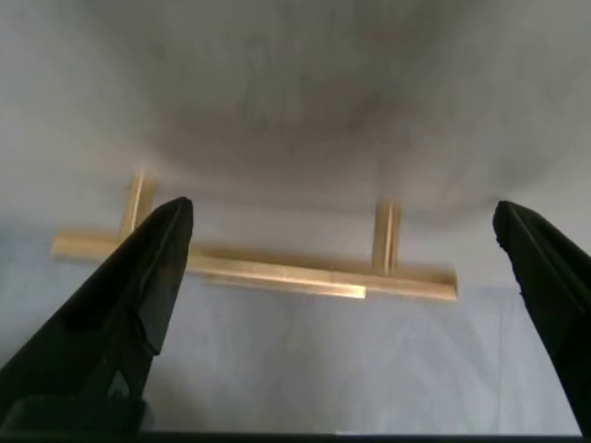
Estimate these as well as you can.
Question: Judging from the image, how far is the surface at column 489, row 389 from the surface at column 430, row 389 (centimeters)?
Answer: Best guess: 7.4 cm.

Question: Measure how far the surface at column 421, row 404 and the surface at column 469, row 412 are from each other. Use centimeters.
Answer: Estimated: 6.1 cm.

Question: Measure the straight-line distance from the surface at column 248, row 374 to the surface at column 426, row 372. Use centimeters.
Answer: roughly 22.4 cm

Question: Compute the depth of the surface at column 421, row 404 in camera coordinates. Use centimeters.
Answer: About 49.6 cm from the camera.

Question: Give me the depth of the surface at column 468, row 373. Use centimeters.
Answer: 49.1 cm from the camera.

Question: Report the depth value at the surface at column 426, row 372. Use centimeters.
Answer: It's 49.5 cm away.

Question: depth of the surface at column 430, row 389
Use centimeters.
Answer: Maybe 49.5 cm.

Question: Checking: how far is the surface at column 489, row 389 from my camera right now (centimeters)?
Answer: About 48.9 cm.

